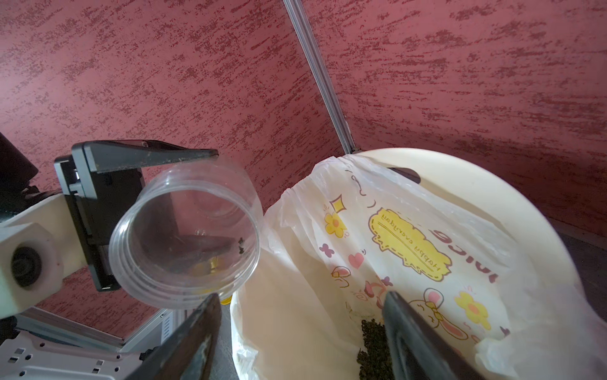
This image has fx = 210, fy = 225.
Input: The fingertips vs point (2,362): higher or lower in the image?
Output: higher
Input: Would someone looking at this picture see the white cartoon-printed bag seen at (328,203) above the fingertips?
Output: yes
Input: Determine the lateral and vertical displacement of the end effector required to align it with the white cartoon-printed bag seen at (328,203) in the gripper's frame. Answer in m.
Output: right 0.037 meters and down 0.063 meters
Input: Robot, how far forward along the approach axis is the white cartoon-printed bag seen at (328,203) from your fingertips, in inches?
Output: 7.5 inches
